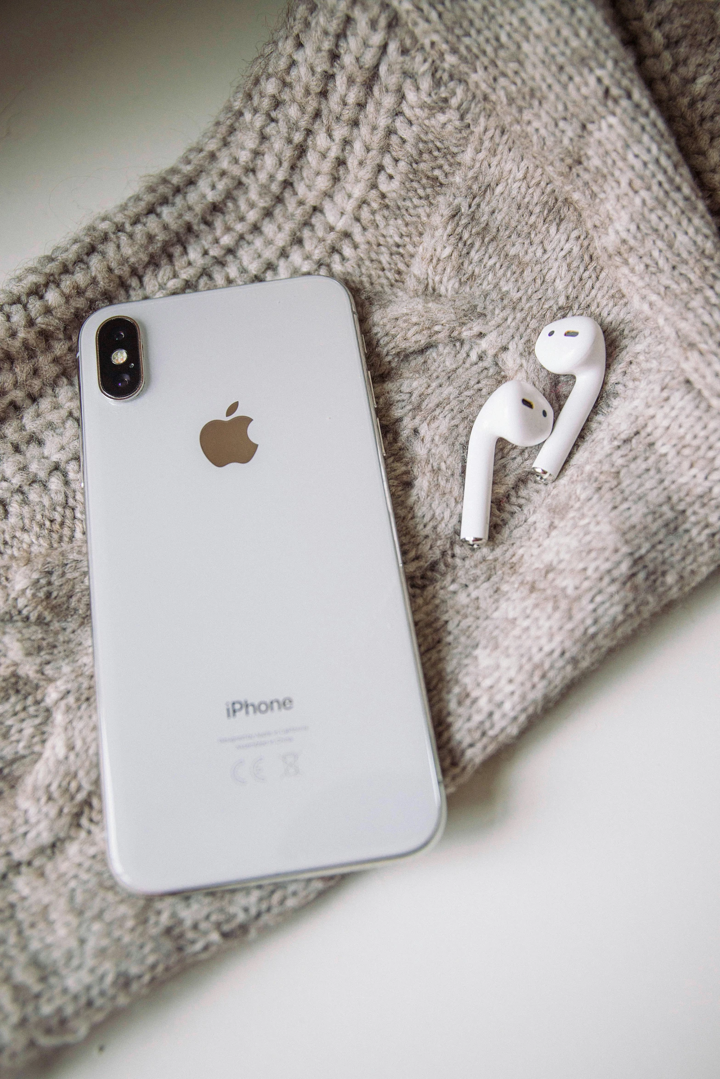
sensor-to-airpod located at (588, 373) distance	219 mm
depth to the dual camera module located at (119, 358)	226 mm
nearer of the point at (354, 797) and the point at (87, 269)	The point at (354, 797)
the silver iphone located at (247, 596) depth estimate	207 mm
